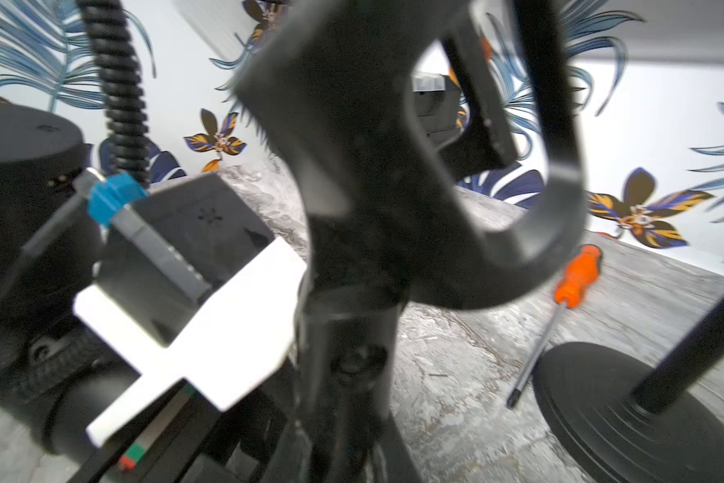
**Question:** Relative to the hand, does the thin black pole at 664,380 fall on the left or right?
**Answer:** right

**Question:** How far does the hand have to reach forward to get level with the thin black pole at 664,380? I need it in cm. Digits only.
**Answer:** 5.9

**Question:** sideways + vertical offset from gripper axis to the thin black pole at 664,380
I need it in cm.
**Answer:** right: 20.4, down: 6.4

